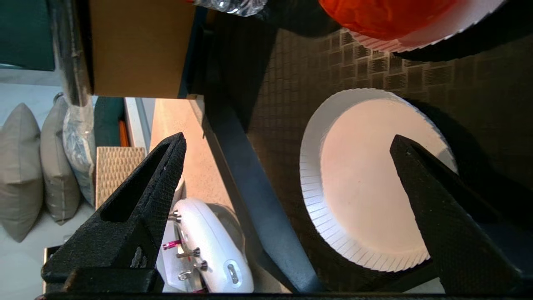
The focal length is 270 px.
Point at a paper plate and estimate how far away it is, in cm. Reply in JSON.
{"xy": [356, 199], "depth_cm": 17.2}
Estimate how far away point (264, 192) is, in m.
0.26
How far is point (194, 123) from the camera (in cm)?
46.1
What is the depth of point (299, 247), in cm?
23.1
